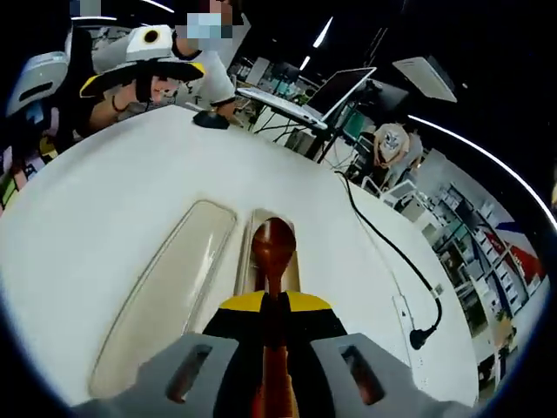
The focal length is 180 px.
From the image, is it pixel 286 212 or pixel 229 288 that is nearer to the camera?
pixel 229 288

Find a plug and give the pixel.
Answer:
[418,335]

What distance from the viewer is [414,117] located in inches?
133.50

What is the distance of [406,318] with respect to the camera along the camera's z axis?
0.201m

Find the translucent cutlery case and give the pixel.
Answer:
(165, 292)

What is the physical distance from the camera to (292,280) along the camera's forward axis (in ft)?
0.579

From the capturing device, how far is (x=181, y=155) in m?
0.259

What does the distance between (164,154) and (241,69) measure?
5.834 metres

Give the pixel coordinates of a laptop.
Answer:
[322,91]

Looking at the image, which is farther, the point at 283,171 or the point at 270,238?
the point at 283,171

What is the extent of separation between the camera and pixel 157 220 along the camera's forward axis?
155mm

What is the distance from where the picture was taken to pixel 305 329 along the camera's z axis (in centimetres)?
6.7

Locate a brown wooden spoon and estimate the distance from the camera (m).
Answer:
[273,246], 0.156 m

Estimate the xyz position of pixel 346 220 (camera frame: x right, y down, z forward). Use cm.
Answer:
(14.4, 2.5, 35.3)

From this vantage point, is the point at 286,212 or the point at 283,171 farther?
the point at 283,171

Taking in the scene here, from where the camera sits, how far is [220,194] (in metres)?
0.234

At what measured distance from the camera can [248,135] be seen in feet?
1.569

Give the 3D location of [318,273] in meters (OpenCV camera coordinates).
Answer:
(0.050, 0.077, 0.204)

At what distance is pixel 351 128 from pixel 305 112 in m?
1.273

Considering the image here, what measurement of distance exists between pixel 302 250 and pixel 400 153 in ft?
8.159

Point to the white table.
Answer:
(96, 200)

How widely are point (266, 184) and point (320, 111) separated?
343 millimetres

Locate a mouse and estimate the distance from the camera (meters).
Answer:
(211, 119), 0.396 meters
